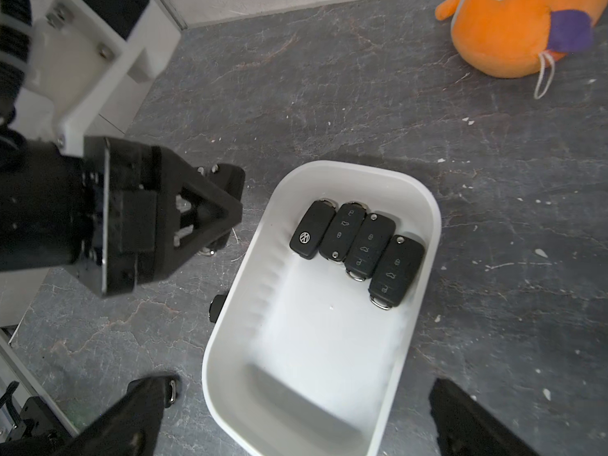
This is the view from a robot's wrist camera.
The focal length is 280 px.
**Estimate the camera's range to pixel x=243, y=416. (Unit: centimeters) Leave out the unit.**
24.4

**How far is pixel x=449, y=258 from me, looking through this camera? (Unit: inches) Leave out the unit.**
10.6

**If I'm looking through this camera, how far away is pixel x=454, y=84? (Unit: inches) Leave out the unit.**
13.1

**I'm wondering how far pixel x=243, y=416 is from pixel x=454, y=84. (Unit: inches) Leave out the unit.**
15.8

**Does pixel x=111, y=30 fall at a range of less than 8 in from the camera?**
yes

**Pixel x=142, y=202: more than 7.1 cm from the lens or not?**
yes

